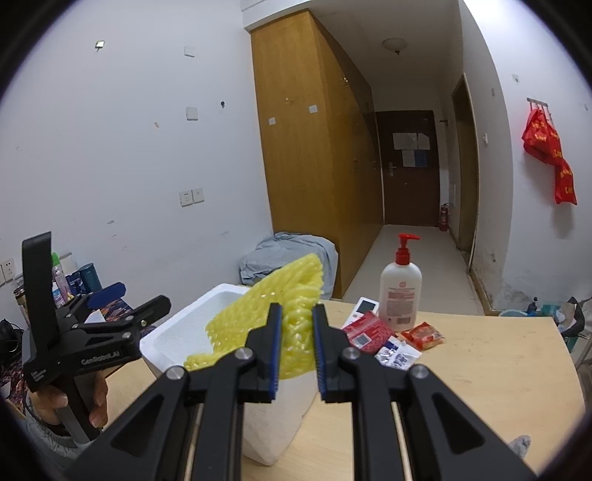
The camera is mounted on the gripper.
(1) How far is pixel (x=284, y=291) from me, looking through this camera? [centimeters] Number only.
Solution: 12.7
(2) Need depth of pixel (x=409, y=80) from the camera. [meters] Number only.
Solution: 2.591
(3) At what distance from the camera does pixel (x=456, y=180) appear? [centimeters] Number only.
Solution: 251.2
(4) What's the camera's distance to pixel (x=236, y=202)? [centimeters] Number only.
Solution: 155.8
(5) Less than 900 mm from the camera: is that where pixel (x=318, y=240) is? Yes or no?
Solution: no
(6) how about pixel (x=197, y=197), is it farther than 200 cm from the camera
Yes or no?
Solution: no
